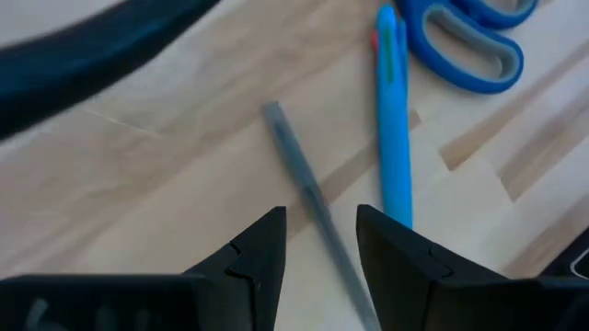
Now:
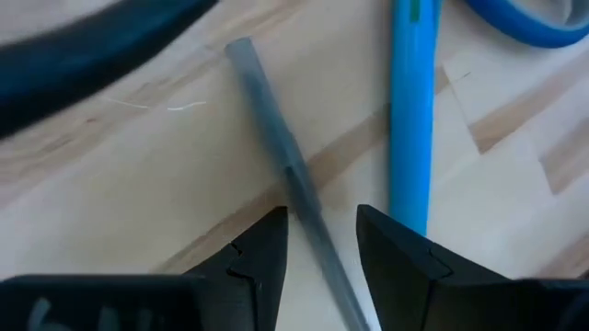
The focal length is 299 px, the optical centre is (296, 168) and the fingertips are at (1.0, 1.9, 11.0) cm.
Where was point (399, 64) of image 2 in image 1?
[383, 111]
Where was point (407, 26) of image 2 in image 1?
[386, 85]
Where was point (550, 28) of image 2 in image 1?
[486, 81]
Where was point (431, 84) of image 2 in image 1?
[406, 123]
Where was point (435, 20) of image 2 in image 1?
[405, 80]
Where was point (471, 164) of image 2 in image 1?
[443, 179]
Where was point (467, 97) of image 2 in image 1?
[435, 131]
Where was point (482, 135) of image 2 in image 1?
[450, 156]
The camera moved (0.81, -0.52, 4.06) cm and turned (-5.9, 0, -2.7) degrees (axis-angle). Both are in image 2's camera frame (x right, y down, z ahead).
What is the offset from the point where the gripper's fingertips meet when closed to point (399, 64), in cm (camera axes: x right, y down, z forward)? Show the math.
Same point in image 1: (383, 111)
Lens distortion: small
Corrected for the turn = (383, 111) rotated by (5.9, 0, 2.7) degrees = (389, 83)
Parallax in y = 83 − 64 = 19 px
Pixels from centre = 83 − 168 = -85 px
Depth = (focal length × move down − pixels from centre × move ahead) / parallax = (299 × (-0.52) − (-85) × 4.06) / 19 = (-155.48 − (-345.1)) / 19 = 189.62 / 19 = 10.0 cm
Right of the camera = (x − centre x) × depth / focal length = (399 − 296) × 10.0 / 299 = 3.4 cm
Down from the camera = (y − centre y) × depth / focal length = (64 − 168) × 10.0 / 299 = -3.5 cm
From the fingertips = (right, down, depth) − fingertips = (3.4, -3.5, 10.0) − (1.0, 1.9, 11.0) = (2.4, -5.4, -1.0) cm
Between the fingers? no
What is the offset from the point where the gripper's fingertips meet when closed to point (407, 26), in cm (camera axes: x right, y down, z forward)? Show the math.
Same point in image 1: (386, 85)
Lens distortion: small
Corrected for the turn = (386, 85) rotated by (5.9, 0, 2.7) degrees = (394, 55)
Parallax in y = 55 − 26 = 29 px
Pixels from centre = 55 − 168 = -113 px
Depth = (focal length × move down − pixels from centre × move ahead) / parallax = (299 × (-0.52) − (-113) × 4.06) / 29 = (-155.48 − (-458.78)) / 29 = 303.3 / 29 = 10.5 cm
Right of the camera = (x − centre x) × depth / focal length = (407 − 296) × 10.5 / 299 = 3.9 cm
Down from the camera = (y − centre y) × depth / focal length = (26 − 168) × 10.5 / 299 = -5.0 cm
From the fingertips = (right, down, depth) − fingertips = (3.9, -5.0, 10.5) − (1.0, 1.9, 11.0) = (2.9, -6.9, -0.5) cm
Between the fingers? no
